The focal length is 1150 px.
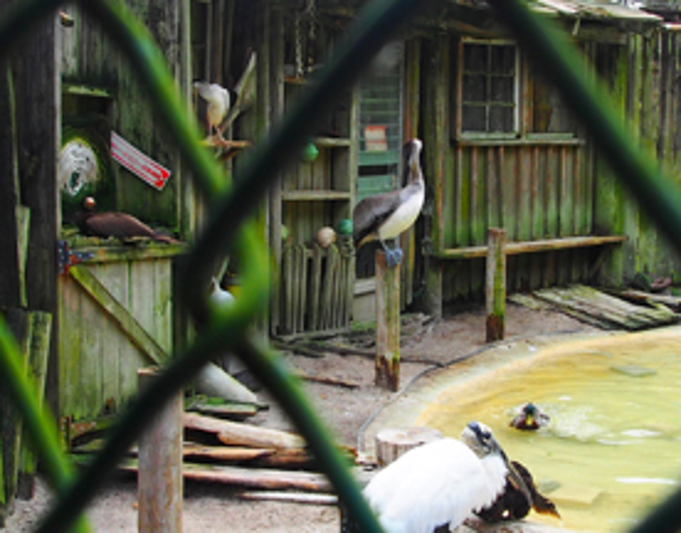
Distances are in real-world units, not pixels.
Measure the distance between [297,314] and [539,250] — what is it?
10.4 feet

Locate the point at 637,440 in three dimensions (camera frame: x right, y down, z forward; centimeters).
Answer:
(161, 94, 619)

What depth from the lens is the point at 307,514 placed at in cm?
502

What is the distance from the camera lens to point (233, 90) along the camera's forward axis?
25.0 feet

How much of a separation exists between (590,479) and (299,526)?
60.0 inches

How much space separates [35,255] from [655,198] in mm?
4730

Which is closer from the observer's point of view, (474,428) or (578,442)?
(474,428)

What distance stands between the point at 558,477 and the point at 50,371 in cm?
244

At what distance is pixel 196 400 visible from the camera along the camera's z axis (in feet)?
20.6

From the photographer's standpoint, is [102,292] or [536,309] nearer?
[102,292]

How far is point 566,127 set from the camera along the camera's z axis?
11.0 meters

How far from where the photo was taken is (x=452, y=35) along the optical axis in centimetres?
970

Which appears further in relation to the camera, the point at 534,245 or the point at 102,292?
the point at 534,245

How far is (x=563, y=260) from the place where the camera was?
11.0 metres

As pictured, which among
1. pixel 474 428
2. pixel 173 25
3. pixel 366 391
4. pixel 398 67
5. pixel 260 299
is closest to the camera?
pixel 260 299

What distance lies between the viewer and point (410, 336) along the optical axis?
9.14 m

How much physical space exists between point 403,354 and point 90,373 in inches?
138

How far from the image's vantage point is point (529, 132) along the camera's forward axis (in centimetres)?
1041

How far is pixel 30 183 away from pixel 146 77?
4.57 m

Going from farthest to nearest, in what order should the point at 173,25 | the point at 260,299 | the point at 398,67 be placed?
the point at 398,67 > the point at 173,25 > the point at 260,299

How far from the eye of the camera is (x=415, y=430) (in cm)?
523

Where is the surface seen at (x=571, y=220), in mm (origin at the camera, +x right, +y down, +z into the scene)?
(2200, -436, 10904)

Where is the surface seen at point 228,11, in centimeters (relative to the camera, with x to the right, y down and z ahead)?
(-73, -167, 757)
